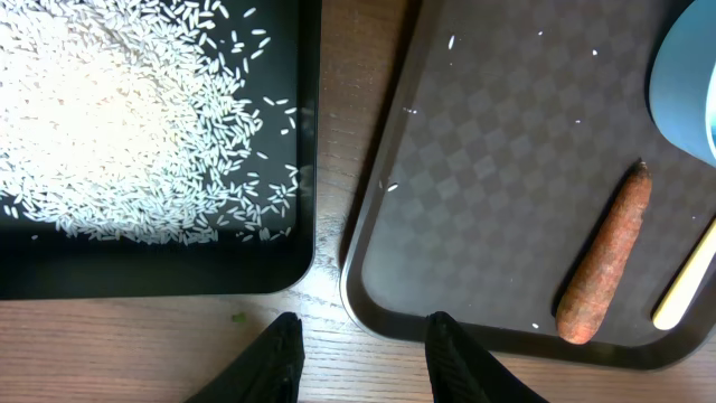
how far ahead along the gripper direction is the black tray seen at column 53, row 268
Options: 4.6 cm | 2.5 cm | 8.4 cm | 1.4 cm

8.4 cm

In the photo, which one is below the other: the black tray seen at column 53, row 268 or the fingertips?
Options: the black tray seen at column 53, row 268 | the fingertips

the fingertips

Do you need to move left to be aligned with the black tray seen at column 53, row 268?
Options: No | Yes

Yes

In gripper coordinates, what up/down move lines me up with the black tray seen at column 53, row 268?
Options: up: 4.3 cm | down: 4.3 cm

down: 4.3 cm

